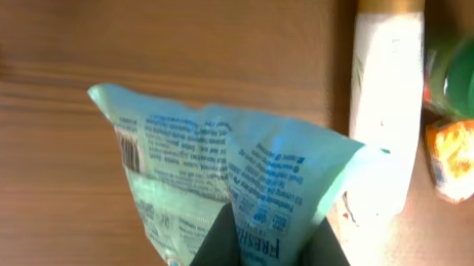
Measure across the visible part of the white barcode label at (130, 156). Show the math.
True size: about 1.3 cm
Endpoints: (125, 133), (133, 170)
Apparent size = sqrt((133 - 125)^2 + (170 - 133)^2) = 38 px
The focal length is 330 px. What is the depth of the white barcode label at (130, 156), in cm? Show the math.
Distance = focal length * true size / apparent size = 330 * 1.3 / 38 = 11.3 cm
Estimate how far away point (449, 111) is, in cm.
25.9
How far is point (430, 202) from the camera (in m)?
0.336
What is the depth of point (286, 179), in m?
0.077
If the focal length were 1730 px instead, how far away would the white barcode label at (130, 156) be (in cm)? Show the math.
Distance = focal length * true size / apparent size = 1730 * 1.3 / 38 = 59.2 cm
